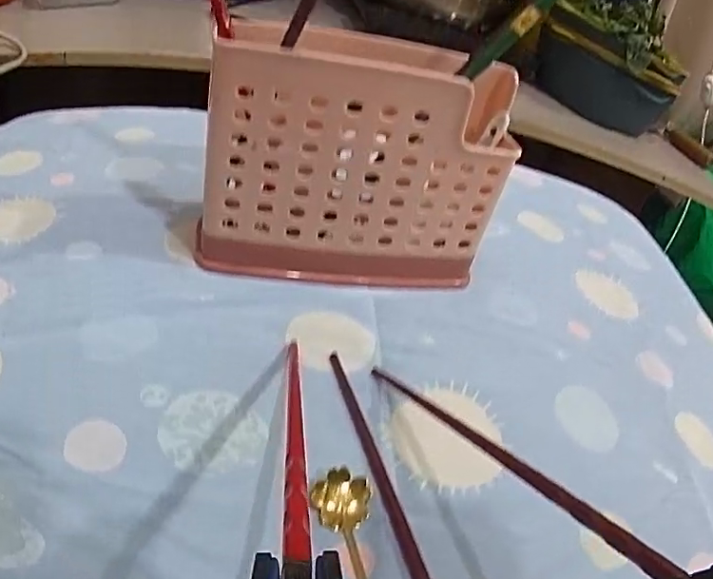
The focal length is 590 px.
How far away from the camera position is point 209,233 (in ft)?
1.13

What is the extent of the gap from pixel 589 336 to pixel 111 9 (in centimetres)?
70.8

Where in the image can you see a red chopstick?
(295,465)

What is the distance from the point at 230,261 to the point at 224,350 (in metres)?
0.07

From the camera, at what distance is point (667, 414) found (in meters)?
0.35

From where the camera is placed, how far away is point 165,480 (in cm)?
23.4

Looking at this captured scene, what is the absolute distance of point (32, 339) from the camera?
27.7cm

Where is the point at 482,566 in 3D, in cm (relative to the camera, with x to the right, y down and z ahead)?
(6.0, 12.2, 23.9)

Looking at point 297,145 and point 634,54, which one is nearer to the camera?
point 297,145

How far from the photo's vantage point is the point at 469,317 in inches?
14.70

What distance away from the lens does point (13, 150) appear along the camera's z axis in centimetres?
43.2

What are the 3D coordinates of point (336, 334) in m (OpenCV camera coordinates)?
(-0.012, 0.025, 0.332)

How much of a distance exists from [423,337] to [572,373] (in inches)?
4.04

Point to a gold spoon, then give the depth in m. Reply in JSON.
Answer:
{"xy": [342, 503], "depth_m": 0.239}

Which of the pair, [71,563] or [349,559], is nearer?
[71,563]

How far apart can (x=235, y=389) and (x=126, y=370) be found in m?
0.06

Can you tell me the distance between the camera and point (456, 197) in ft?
1.15

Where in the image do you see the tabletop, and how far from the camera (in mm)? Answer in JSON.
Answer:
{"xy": [9, 465], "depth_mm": 218}

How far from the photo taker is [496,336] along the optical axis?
36.5 cm

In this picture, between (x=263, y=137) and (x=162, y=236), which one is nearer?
(x=263, y=137)

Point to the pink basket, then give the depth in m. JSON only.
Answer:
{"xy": [352, 180], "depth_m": 0.329}
